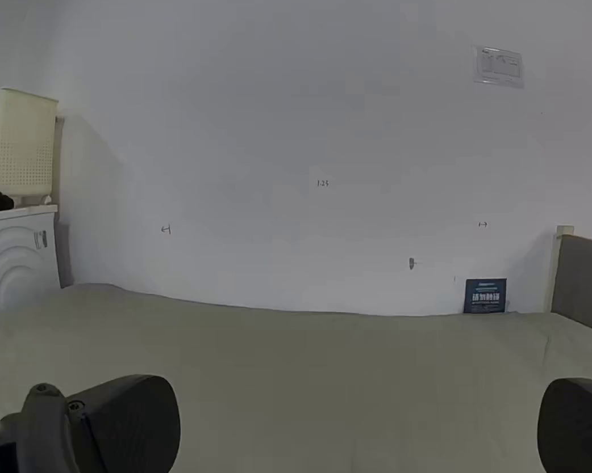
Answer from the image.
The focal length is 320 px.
Of pixel 410,456 and pixel 441,362, nearest the camera position is pixel 410,456.
Of pixel 211,363 and pixel 498,471, nearest the camera position is pixel 498,471.
Pixel 525,75 sits 95 centimeters from the camera.
The estimated depth of pixel 411,68 from the camera is 104 centimeters.
The depth at pixel 367,163 is 112 centimeters.
The real-world distance between pixel 410,456 and pixel 498,471 is approximately 15 centimeters.
